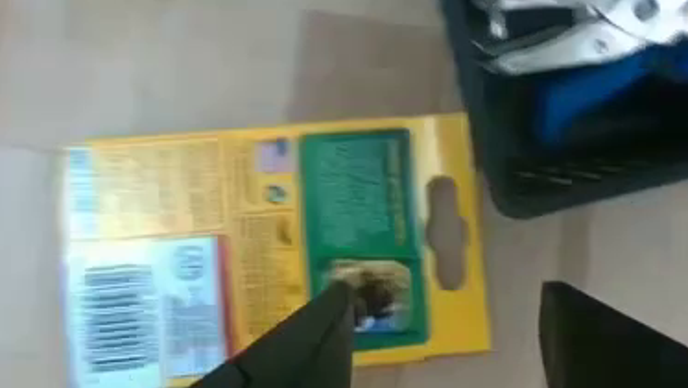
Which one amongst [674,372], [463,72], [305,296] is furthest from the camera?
[305,296]

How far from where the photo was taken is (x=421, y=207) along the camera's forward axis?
184mm

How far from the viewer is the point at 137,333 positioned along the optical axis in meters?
0.176

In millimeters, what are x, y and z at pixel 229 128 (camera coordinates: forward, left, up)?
(191, 35, 20)

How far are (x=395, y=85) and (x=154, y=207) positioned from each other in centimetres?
8.3

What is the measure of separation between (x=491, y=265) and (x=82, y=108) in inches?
5.37

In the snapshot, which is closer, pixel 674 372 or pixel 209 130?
pixel 674 372

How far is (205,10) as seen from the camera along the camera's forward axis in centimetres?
19.3

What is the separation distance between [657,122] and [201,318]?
0.503 ft

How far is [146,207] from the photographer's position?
178 millimetres

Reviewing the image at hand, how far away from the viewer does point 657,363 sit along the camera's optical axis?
6.9 centimetres

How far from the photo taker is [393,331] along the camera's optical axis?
7.16 inches

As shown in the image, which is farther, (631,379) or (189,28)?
(189,28)

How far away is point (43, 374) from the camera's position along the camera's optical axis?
0.599 feet

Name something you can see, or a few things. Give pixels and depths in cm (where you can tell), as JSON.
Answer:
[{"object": "yellow-orange printed box", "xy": [268, 257], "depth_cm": 17.8}, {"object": "black tray", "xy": [672, 139]}]

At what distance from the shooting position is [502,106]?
182mm

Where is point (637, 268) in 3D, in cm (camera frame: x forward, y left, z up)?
(19.2, -9.9, -2.5)

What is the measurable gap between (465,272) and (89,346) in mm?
113
